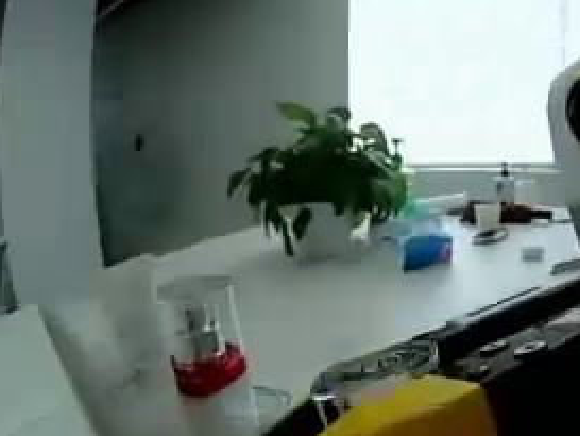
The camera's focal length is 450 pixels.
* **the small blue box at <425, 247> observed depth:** 0.83 meters
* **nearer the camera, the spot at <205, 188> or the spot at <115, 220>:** the spot at <205, 188>
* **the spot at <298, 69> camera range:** 2.72 meters
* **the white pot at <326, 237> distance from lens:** 0.96 meters
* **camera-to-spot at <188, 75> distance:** 3.17 meters
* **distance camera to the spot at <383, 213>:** 1.02 meters
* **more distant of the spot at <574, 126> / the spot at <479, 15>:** the spot at <479, 15>
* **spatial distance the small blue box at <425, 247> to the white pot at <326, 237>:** 0.22 meters
